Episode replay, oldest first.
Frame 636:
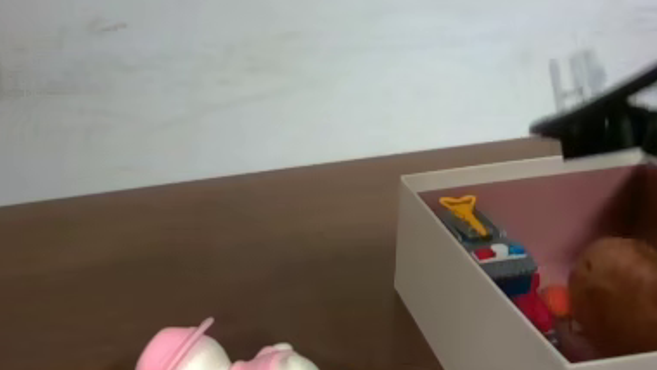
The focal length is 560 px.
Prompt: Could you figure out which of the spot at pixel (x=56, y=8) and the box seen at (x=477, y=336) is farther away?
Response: spot at pixel (x=56, y=8)

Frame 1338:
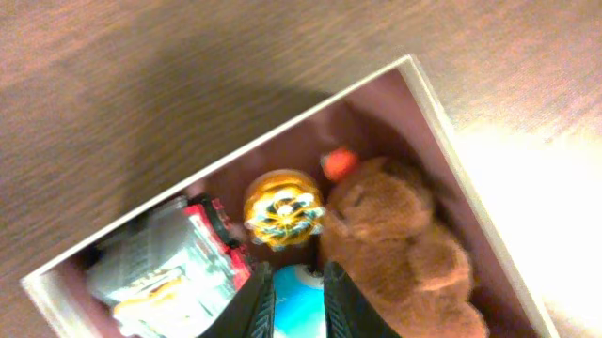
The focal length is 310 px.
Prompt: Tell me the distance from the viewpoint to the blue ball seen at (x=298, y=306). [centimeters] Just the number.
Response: 17.1

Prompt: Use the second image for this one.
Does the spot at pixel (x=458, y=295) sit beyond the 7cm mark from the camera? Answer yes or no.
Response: Yes

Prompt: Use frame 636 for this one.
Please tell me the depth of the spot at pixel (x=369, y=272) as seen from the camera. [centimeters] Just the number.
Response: 45.0

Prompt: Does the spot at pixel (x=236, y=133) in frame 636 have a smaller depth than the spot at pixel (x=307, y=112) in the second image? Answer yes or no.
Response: No

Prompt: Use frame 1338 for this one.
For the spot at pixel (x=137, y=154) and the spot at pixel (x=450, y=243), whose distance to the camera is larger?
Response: spot at pixel (x=137, y=154)

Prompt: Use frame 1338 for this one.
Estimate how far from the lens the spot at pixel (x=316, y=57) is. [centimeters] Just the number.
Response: 23.5

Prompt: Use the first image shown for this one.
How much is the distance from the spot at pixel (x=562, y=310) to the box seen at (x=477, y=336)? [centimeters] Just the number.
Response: 10.6

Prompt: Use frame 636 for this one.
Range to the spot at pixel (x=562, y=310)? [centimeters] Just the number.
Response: 37.4

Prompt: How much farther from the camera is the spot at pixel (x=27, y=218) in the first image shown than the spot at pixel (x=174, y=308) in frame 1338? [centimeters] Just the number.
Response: 40.0

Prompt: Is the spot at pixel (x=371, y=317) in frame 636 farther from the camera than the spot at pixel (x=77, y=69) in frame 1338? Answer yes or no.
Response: Yes

